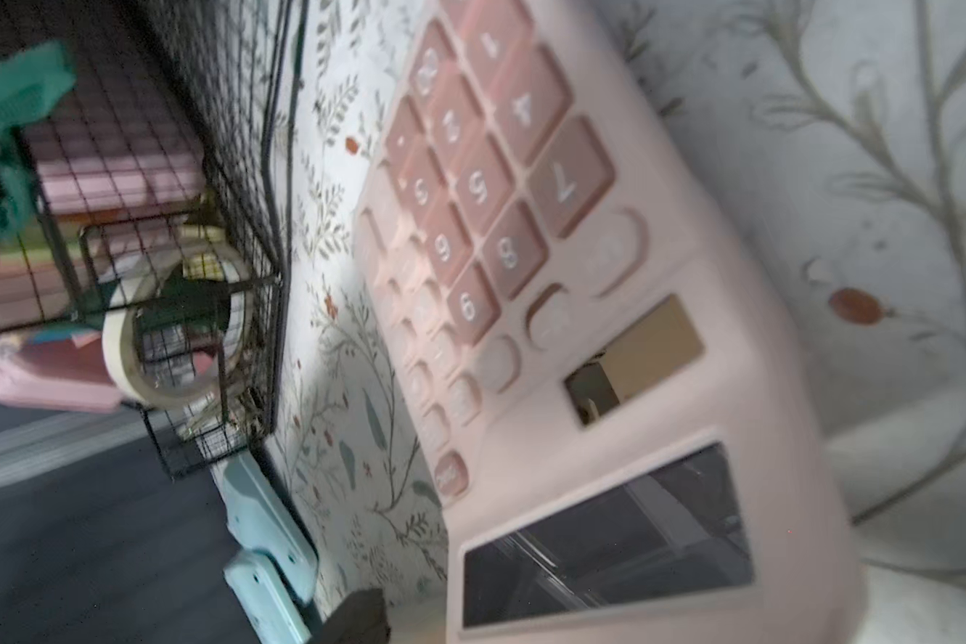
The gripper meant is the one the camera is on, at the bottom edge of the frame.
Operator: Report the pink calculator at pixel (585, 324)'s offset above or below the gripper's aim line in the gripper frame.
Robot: 2.0 inches up.
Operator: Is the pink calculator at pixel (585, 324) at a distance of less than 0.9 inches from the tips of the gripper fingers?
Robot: No.
